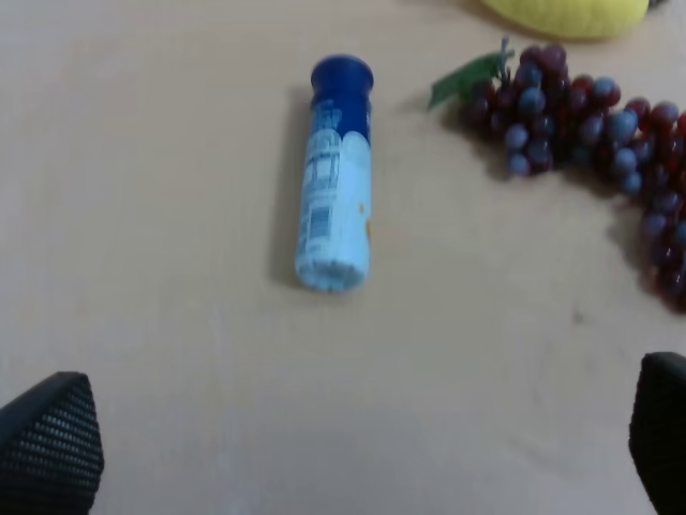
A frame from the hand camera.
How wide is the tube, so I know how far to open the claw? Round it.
5cm
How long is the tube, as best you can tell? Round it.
18cm
